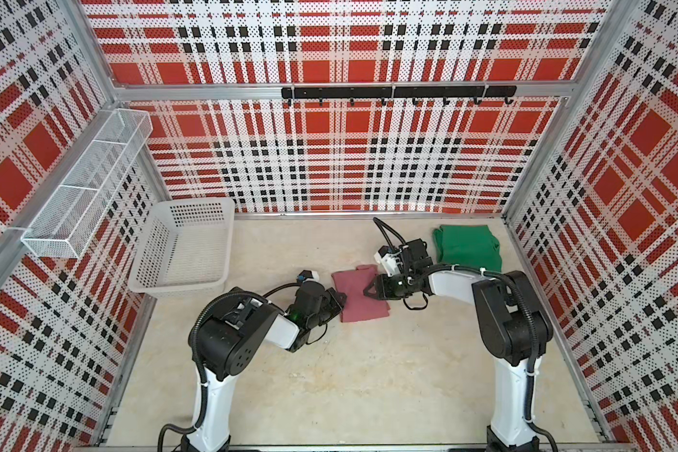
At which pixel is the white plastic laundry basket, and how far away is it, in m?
(183, 247), 1.150 m
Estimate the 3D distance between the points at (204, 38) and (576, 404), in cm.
122.9
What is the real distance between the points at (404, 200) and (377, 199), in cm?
9.7
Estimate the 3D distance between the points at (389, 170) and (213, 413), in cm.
87.4
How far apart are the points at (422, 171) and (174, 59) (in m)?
0.775
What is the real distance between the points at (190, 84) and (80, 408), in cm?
82.2
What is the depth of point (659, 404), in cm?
71.8
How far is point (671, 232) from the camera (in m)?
0.687
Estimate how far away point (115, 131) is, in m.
0.933
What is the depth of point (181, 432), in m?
0.646
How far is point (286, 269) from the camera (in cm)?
110.3
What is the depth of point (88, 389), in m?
0.831
